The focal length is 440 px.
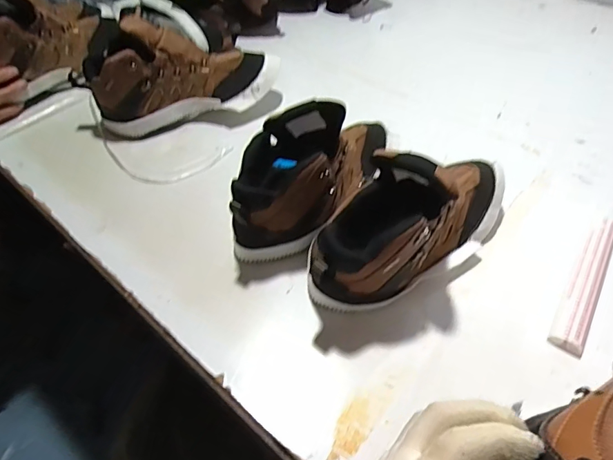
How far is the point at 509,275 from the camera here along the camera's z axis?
1.803 ft

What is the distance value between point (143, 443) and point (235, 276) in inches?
29.24

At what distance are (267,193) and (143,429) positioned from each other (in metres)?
0.863

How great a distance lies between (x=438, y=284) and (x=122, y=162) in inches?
18.99

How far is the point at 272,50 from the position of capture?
884 millimetres

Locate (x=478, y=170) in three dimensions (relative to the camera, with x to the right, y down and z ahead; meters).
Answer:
(0.213, -0.074, 0.548)

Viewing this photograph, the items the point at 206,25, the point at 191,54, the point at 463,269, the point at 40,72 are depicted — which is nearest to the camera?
the point at 463,269

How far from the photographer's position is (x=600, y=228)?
56.9 cm

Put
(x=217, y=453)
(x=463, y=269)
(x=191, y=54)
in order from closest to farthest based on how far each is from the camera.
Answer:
(x=463, y=269) < (x=191, y=54) < (x=217, y=453)

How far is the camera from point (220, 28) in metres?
0.851

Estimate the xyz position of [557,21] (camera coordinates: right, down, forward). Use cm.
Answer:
(55.5, -46.1, 98.7)

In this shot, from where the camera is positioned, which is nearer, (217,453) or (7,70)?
(7,70)

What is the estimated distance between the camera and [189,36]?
806 millimetres

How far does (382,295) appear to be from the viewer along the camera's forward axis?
47.4 cm

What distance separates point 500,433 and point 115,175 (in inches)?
22.45

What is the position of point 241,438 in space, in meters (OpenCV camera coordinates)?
(-0.150, 0.479, 1.003)

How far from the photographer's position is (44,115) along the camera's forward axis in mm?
742

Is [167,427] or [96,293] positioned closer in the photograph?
[167,427]

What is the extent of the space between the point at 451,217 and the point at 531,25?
0.707 m

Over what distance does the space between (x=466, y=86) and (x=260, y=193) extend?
1.742ft

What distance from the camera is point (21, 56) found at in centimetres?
71.9

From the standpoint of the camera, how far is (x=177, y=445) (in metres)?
1.014

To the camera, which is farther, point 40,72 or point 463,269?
point 40,72
